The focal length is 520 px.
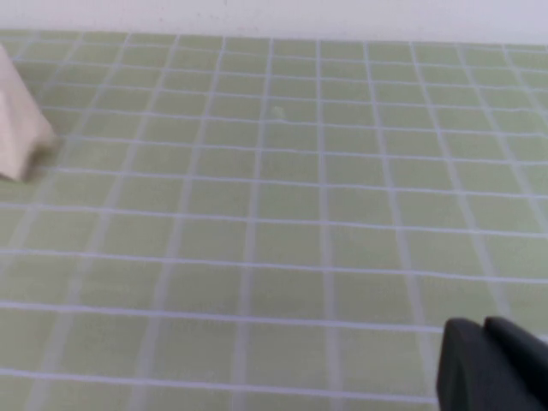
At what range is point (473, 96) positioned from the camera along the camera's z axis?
0.484 m

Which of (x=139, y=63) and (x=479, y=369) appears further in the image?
(x=139, y=63)

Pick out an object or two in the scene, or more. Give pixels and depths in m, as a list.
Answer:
- case (19, 132): 0.350 m

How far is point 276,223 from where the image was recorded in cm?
35.3

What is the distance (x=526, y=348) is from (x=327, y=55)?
47.6cm

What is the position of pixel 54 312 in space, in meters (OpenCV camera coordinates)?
(-0.123, 0.055, 0.297)

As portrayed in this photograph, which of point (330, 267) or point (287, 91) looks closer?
point (330, 267)

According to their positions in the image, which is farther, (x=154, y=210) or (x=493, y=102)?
(x=493, y=102)

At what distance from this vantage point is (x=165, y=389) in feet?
0.870

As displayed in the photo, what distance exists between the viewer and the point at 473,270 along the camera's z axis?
329mm

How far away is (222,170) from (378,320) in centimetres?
16.6

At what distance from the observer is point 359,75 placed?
1.660 feet

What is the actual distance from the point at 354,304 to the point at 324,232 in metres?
0.061

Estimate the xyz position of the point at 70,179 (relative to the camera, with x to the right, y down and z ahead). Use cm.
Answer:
(-14.6, -2.7, 38.0)

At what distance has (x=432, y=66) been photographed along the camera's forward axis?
52.5 centimetres

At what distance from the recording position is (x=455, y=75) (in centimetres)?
51.2

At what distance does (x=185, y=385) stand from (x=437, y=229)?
0.196m

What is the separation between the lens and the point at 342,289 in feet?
1.029
